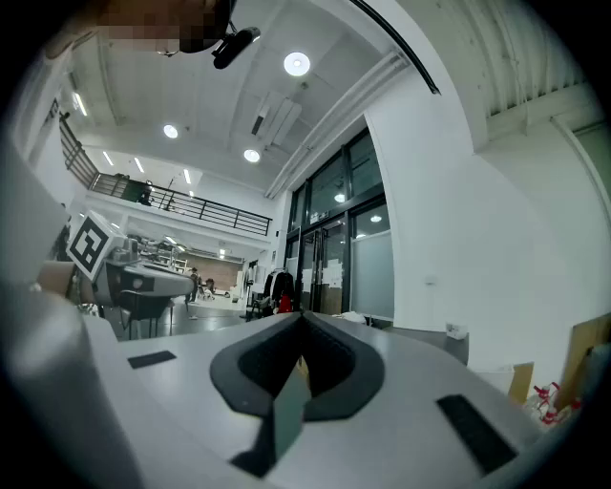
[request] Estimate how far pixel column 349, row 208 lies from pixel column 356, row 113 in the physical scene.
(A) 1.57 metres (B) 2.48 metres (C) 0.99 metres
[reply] B
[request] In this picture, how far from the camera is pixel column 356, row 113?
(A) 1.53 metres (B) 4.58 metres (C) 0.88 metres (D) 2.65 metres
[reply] D
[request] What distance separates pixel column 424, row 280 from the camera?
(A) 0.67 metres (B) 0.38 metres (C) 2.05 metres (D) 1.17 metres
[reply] D
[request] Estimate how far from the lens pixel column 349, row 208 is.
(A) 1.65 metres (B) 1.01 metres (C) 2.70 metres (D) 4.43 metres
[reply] C
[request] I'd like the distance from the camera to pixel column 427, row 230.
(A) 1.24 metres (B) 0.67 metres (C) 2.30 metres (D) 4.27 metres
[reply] A
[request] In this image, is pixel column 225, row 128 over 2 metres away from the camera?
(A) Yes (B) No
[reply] A
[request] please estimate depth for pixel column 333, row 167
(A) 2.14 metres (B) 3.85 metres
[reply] B
